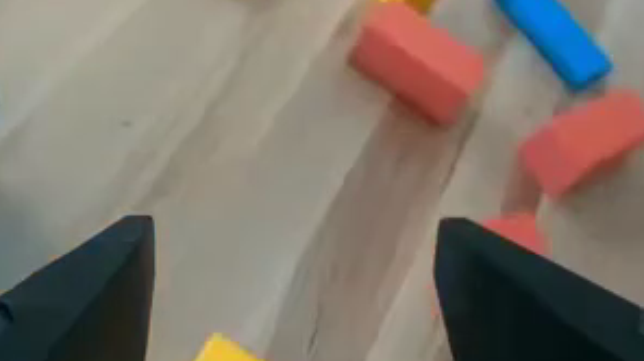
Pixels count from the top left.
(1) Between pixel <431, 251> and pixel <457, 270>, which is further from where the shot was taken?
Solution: pixel <431, 251>
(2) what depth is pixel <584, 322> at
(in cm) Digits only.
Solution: 7.6
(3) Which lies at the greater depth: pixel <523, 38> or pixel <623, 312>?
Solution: pixel <523, 38>
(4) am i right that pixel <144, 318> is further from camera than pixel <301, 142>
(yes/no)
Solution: no
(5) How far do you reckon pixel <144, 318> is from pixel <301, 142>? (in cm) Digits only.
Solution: 24.6
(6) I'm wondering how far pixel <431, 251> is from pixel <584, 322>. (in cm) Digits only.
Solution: 25.8
